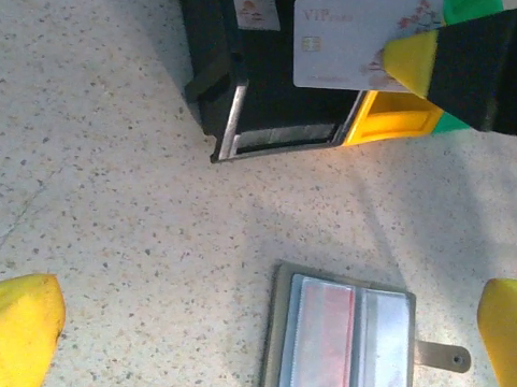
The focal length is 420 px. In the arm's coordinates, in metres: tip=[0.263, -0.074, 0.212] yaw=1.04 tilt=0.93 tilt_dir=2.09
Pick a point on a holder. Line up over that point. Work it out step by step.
Holder: at (290, 320)
Spot straight below the gripper: (90, 282)
Gap right in the image ≈ 0.144 m
Gap up in the image ≈ -0.028 m
Image right, in the arm's axes = (cos(yaw), sin(yaw)) = (cos(1.04), sin(1.04)) = (0.506, 0.862)
Image up, in the arm's axes = (-sin(yaw), cos(yaw)) = (-0.862, 0.506)
Move = gap right · image right + gap up · image up = 0.144 · (0.506, 0.862) + (-0.028) · (-0.862, 0.506) = (0.097, 0.110) m
Target = tip + move = (0.263, -0.074) + (0.097, 0.110) = (0.360, 0.036) m
Length of the move = √(0.097² + 0.110²) = 0.147 m
Already lined up (within 0.02 m)? 0.147 ≥ 0.02, so no
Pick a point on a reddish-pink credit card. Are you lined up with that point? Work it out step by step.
Reddish-pink credit card: at (322, 342)
Spot straight below the gripper: (90, 282)
Gap right in the image ≈ 0.174 m
Gap up in the image ≈ -0.045 m
Image right, in the arm's axes = (cos(yaw), sin(yaw)) = (cos(1.04), sin(1.04)) = (0.506, 0.862)
Image up, in the arm's axes = (-sin(yaw), cos(yaw)) = (-0.862, 0.506)
Move = gap right · image right + gap up · image up = 0.174 · (0.506, 0.862) + (-0.045) · (-0.862, 0.506) = (0.127, 0.127) m
Target = tip + move = (0.263, -0.074) + (0.127, 0.127) = (0.390, 0.053) m
Length of the move = √(0.127² + 0.127²) = 0.180 m
Lined up (within 0.02 m)? 0.180 ≥ 0.02, so no
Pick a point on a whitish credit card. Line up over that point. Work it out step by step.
Whitish credit card: at (365, 40)
Spot straight below the gripper: (90, 282)
Gap right in the image ≈ 0.109 m
Gap up in the image ≈ 0.135 m
Image right, in the arm's axes = (cos(yaw), sin(yaw)) = (cos(1.04), sin(1.04)) = (0.506, 0.862)
Image up, in the arm's axes = (-sin(yaw), cos(yaw)) = (-0.862, 0.506)
Move = gap right · image right + gap up · image up = 0.109 · (0.506, 0.862) + 0.135 · (-0.862, 0.506) = (-0.061, 0.162) m
Target = tip + move = (0.263, -0.074) + (-0.061, 0.162) = (0.202, 0.088) m
Length of the move = √((-0.061)² + 0.162²) = 0.173 m
Already lined up (within 0.02 m)? 0.173 ≥ 0.02, so no
